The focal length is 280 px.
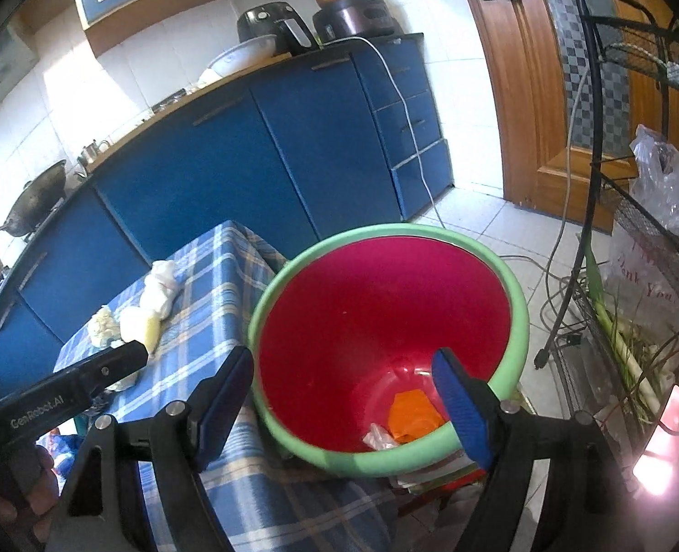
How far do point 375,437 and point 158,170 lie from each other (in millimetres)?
715

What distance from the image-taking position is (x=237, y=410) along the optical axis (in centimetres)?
8.9

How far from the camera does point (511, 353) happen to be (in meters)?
0.142

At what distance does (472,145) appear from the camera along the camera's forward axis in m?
1.057

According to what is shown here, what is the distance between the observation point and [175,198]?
1.963 feet

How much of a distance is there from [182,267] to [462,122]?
1.196 m

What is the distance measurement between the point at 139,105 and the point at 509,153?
1.489 metres

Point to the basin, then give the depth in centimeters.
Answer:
(520, 312), 15.9 centimeters

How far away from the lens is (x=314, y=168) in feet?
2.674

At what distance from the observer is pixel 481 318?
0.258 m

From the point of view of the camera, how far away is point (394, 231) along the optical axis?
29.7 cm

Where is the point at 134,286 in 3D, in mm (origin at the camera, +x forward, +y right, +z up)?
(414, -377, -19)

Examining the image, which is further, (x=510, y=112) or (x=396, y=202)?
(x=396, y=202)

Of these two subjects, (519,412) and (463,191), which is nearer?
(519,412)

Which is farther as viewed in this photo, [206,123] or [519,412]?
[206,123]

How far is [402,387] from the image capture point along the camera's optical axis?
1.324 ft

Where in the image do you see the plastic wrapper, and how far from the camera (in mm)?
[378,436], 341 mm

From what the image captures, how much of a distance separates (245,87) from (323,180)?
384 millimetres

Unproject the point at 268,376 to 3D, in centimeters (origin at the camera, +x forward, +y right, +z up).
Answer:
(24.2, -6.6, -9.3)
